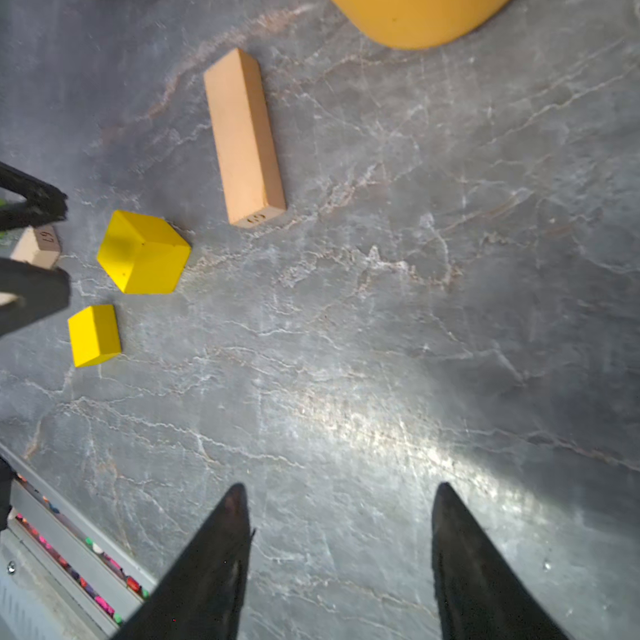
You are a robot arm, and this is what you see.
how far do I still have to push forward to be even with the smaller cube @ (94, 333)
13.4cm along the approach axis.

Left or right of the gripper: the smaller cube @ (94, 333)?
Easy: left.

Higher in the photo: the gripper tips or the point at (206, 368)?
In the photo, the point at (206, 368) appears higher than the gripper tips.

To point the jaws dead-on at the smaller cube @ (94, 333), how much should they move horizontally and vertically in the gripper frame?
Shift 15.0cm to the left and 3.7cm down.

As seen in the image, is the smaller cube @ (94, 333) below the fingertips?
No.

